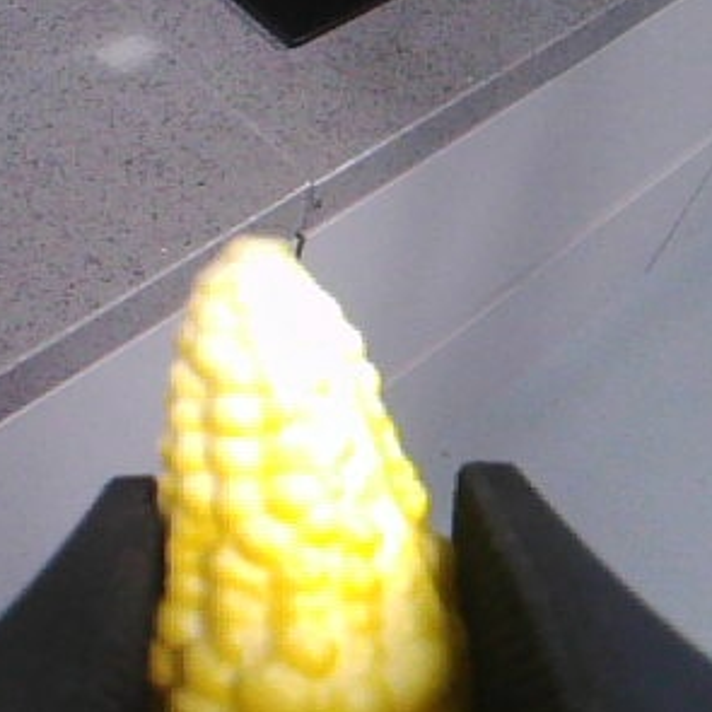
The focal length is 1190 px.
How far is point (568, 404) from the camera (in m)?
1.64
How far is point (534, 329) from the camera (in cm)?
135.8
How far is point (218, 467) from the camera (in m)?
0.10
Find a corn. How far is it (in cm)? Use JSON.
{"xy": [312, 698], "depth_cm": 8.5}
